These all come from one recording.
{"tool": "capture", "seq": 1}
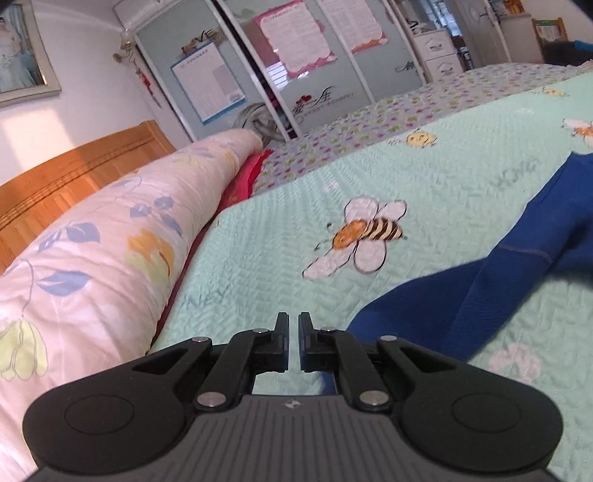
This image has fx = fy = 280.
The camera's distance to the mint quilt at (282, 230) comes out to 50.8 cm.
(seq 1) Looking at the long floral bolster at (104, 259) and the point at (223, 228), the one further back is the point at (223, 228).
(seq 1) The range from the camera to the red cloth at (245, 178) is 100.3 cm.
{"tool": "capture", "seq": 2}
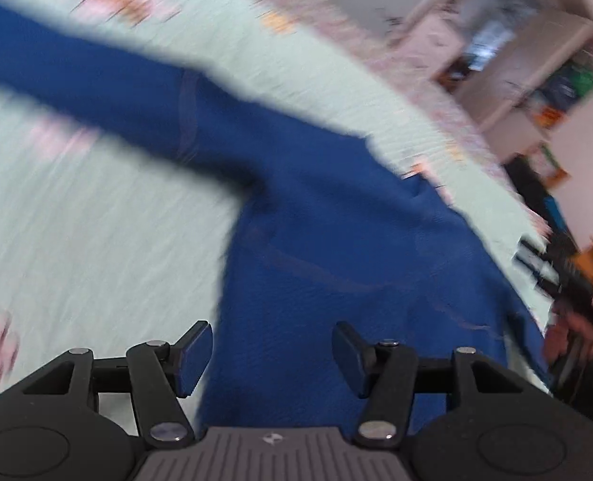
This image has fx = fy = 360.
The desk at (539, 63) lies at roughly 217.2 cm from the camera.
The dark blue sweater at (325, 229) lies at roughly 34.9 cm from the camera.
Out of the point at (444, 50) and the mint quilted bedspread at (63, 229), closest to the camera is the mint quilted bedspread at (63, 229).
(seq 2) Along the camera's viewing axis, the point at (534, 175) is 197.5 cm out.
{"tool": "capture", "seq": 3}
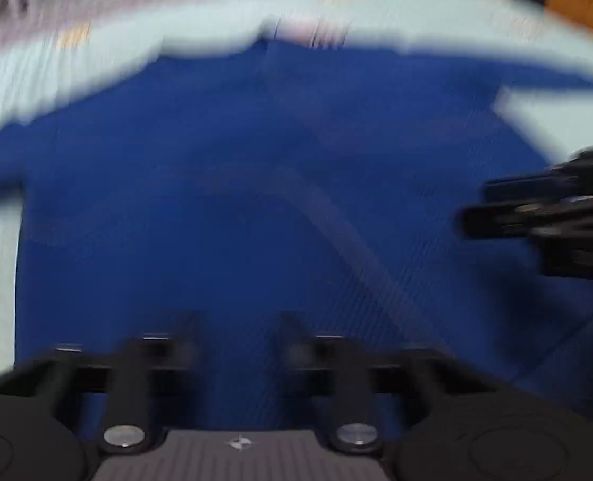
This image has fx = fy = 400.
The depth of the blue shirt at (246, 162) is 30.0 cm.
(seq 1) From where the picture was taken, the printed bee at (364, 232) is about 38.1 cm away.
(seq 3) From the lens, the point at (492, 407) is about 6.9 cm away.
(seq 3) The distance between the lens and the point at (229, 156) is 30.7 cm.
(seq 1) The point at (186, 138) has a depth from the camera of 217.6 cm.
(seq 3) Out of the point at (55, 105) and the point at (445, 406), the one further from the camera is the point at (55, 105).
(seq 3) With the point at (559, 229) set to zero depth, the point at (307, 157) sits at 16.4 cm.
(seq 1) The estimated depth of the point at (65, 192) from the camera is 68.4 cm.
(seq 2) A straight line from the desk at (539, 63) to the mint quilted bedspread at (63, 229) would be 331.4 cm long.
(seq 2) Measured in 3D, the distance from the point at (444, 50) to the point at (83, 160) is 276.9 cm.
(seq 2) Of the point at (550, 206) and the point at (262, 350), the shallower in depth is the point at (262, 350).
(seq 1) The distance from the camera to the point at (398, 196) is 42.1 cm.
